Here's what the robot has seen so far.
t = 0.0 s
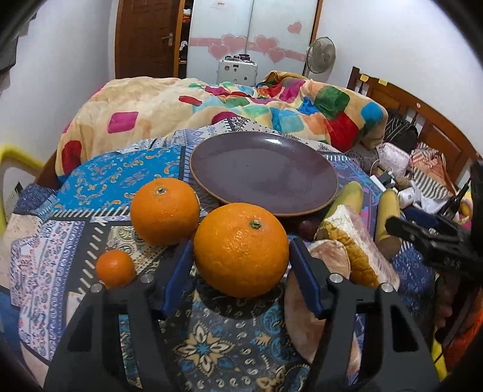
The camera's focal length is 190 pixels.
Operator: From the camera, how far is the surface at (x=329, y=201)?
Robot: 18.0 cm.
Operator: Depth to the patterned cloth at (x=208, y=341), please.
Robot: 9.4 cm.
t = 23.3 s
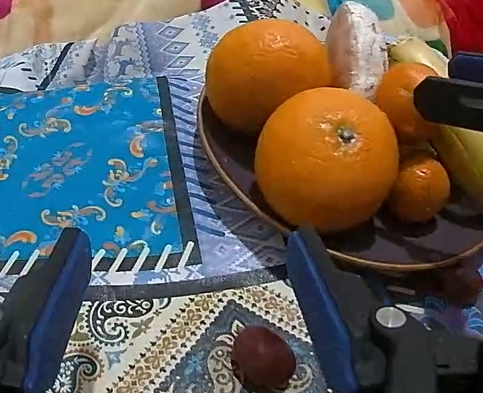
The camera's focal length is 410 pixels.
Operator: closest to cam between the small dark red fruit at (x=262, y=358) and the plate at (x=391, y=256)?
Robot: The small dark red fruit.
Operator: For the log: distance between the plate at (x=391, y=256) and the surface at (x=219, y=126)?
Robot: 11.0 cm.
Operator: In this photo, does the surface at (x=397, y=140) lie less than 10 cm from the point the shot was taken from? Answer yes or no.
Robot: No.
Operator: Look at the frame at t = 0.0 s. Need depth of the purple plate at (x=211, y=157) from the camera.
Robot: 24.5 cm.
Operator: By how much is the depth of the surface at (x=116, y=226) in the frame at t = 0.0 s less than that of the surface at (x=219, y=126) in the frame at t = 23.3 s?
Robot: 6.1 cm.
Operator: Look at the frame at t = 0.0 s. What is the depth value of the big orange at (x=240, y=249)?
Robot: 9.4 cm.
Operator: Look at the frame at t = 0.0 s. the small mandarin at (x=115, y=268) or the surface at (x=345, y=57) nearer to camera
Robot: The small mandarin at (x=115, y=268).
